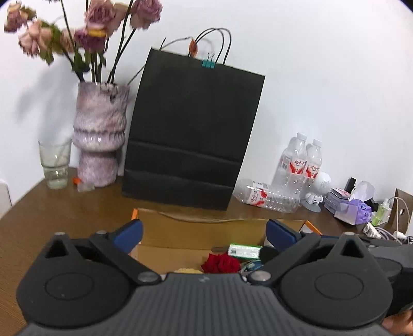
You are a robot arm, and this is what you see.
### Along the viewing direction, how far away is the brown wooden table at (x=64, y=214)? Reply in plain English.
About 297 mm from the camera.

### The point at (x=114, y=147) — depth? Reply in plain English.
Estimated at 397 mm.

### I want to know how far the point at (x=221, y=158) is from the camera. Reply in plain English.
429 mm, roughly.

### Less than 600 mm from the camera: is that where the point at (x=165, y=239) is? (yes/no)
Yes

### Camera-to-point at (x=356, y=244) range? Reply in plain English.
The depth is 69 mm.

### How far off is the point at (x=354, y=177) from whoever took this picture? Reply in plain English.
About 670 mm.

